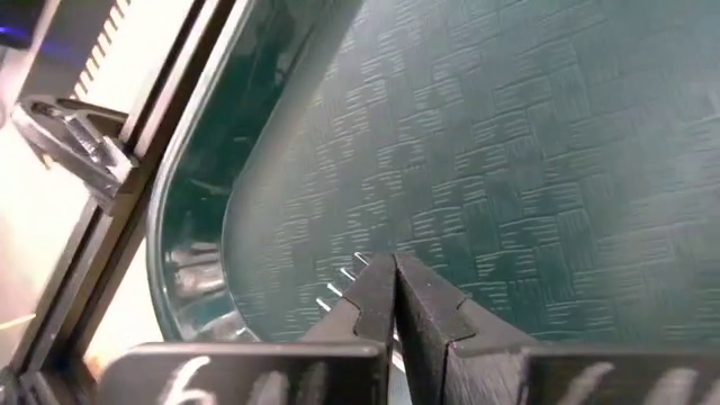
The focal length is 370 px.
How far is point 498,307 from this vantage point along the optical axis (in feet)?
0.37

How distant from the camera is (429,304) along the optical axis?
72 millimetres

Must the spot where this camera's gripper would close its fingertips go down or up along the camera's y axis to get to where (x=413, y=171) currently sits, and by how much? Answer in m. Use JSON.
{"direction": "up", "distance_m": 0.031}

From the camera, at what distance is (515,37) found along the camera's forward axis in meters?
0.11

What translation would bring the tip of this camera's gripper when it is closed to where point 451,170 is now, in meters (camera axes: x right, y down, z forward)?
(0.019, -0.031, 0.011)

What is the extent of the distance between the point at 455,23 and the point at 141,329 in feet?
0.61

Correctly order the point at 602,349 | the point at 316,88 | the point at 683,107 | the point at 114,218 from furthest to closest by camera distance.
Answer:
the point at 114,218, the point at 316,88, the point at 683,107, the point at 602,349

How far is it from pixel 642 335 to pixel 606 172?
0.05 m

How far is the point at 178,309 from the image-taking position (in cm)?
14.2

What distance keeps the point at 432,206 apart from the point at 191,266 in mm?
102

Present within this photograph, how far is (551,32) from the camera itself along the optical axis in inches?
4.33

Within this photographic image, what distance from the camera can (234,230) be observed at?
15.6 centimetres

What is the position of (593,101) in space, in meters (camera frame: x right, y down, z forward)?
(0.067, -0.030, 0.105)

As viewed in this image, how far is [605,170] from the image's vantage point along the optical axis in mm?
103

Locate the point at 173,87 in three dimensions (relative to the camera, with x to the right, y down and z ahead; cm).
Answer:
(-8.3, -5.2, 15.9)

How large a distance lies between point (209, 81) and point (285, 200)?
5.4 cm

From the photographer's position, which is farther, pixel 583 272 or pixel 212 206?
pixel 212 206

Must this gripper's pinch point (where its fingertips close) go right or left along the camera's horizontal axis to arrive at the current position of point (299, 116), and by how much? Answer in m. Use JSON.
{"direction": "left", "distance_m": 0.035}

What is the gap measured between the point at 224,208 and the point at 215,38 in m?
0.07

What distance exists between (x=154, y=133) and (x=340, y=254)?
0.10m

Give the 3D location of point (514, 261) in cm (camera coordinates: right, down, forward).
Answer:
(4.7, 1.7, 11.2)

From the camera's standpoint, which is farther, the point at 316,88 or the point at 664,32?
the point at 316,88

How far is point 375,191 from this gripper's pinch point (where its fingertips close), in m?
0.03

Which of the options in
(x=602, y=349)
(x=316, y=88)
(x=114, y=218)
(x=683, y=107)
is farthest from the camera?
(x=114, y=218)

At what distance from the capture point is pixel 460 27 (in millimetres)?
121

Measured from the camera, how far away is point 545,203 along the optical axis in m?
0.11
